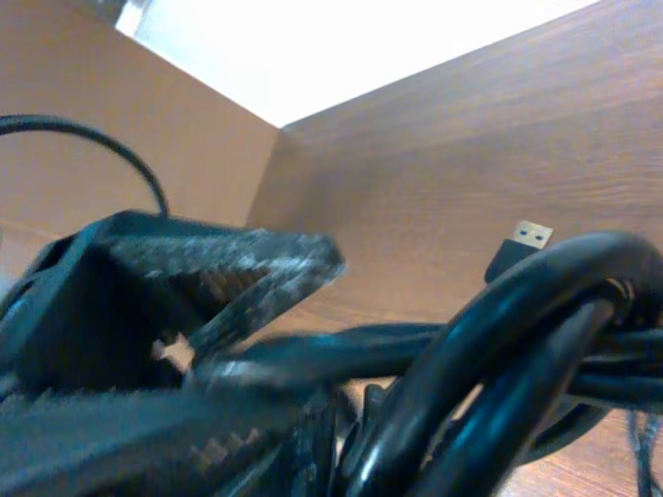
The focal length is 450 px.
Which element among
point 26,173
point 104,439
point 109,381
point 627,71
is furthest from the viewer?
point 26,173

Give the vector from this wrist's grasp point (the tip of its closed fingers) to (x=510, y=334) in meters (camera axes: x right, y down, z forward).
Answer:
(0.023, -0.021, -0.025)

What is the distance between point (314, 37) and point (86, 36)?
44.6 centimetres

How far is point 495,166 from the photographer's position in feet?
1.701

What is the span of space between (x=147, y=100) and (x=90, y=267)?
0.875m

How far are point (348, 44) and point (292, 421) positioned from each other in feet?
2.348

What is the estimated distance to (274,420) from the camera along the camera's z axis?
0.096 m

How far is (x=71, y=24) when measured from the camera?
2.730ft

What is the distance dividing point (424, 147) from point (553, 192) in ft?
0.750

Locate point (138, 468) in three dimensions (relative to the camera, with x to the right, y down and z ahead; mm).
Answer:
(-38, 44, 90)

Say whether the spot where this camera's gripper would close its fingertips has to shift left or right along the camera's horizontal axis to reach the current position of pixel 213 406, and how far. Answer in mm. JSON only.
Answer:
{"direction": "left", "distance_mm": 30}

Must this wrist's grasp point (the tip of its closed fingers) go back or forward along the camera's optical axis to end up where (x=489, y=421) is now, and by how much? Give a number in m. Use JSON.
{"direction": "back", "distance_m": 0.030}

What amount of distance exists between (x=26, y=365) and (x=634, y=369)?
13.6cm

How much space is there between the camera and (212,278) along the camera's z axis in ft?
0.501

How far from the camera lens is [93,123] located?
858 mm

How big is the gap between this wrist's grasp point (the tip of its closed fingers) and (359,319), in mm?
522

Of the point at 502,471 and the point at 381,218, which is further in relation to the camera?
the point at 381,218

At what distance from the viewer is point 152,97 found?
919 mm

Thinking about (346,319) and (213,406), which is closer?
(213,406)

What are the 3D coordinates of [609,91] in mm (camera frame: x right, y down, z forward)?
(282, -159, 435)

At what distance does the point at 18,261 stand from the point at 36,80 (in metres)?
0.318

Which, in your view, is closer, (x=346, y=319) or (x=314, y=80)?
(x=346, y=319)

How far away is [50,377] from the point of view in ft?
0.395

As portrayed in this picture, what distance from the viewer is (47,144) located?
81.4cm

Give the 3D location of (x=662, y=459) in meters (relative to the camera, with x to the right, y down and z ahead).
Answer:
(0.233, 0.148, 0.301)

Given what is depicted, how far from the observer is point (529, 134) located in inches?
19.54

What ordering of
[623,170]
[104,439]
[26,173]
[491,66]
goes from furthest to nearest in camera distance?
[26,173]
[491,66]
[623,170]
[104,439]
